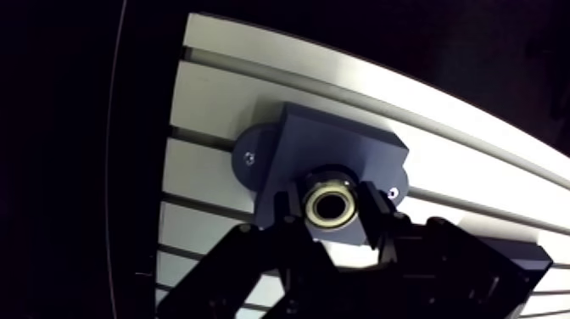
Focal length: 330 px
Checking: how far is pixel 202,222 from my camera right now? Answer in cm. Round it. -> 23 centimetres.
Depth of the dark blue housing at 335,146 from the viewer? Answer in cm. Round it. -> 17 centimetres.
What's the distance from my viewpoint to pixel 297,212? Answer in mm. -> 143 millimetres.
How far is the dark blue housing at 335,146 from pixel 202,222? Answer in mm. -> 114 millimetres.
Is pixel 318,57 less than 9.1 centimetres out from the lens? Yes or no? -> No.
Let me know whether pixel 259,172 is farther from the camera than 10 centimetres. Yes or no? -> Yes.
